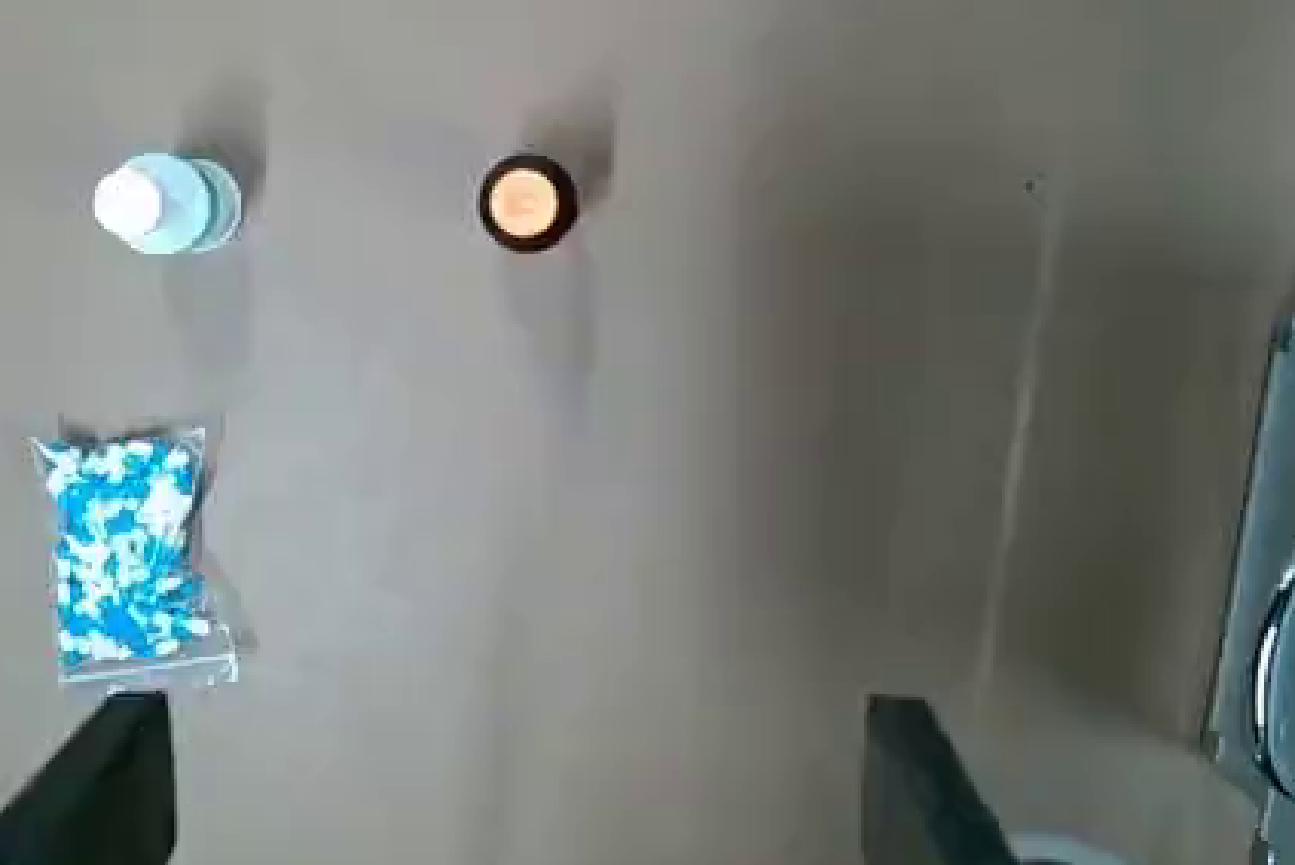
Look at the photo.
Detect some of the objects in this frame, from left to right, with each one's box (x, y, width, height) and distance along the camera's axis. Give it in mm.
blue and white packet: [34, 431, 204, 260], 605 mm
white bottle: [92, 153, 149, 104], 507 mm

